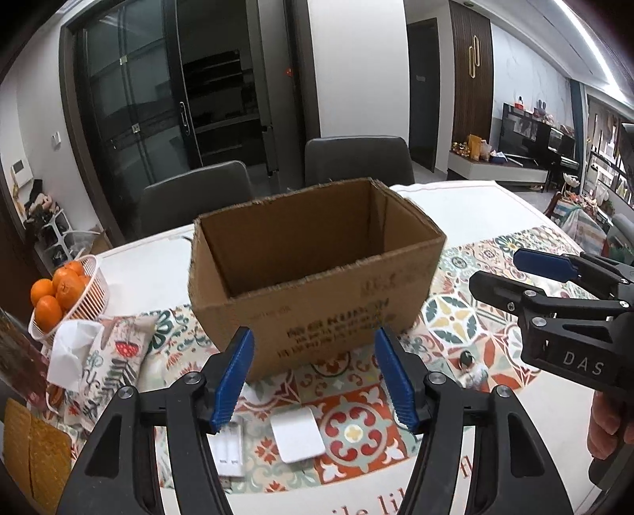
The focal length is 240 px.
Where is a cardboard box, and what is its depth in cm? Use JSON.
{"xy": [309, 267], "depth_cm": 36.1}
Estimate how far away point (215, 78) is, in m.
2.233
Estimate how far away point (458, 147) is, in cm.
206.7
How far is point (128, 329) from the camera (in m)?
0.267
